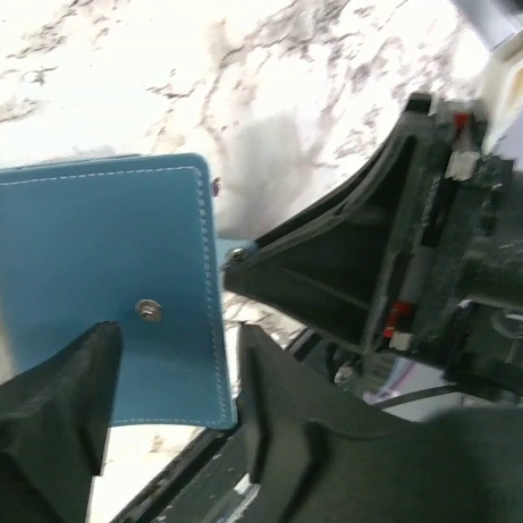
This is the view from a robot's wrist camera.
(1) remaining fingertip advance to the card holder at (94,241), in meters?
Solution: Approximately 0.021 meters
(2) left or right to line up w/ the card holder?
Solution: Left
